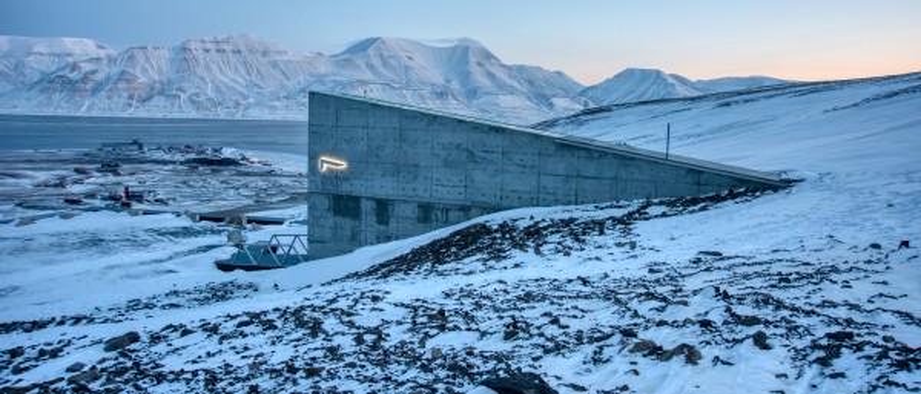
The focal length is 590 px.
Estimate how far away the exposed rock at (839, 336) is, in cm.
616.8
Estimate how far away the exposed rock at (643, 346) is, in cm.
647.7
